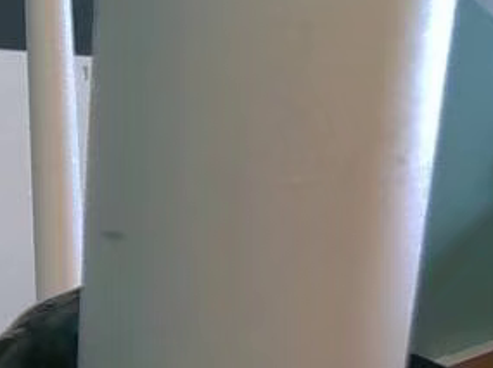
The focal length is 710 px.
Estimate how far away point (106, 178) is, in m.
0.067
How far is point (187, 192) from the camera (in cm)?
6.2
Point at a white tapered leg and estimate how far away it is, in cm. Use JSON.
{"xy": [275, 4], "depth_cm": 5.9}
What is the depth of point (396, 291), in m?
0.069
